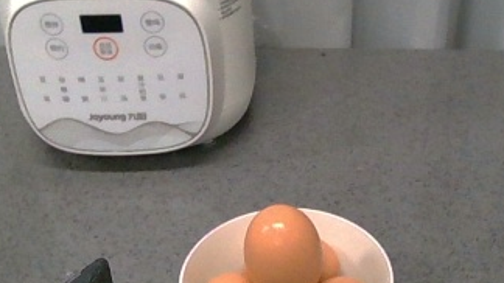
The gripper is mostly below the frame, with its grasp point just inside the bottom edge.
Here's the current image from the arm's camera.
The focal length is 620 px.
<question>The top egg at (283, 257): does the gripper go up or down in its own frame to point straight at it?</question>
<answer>down</answer>
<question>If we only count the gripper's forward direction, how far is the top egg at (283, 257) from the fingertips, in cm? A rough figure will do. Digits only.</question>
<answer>17</answer>
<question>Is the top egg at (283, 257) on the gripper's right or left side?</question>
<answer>left</answer>
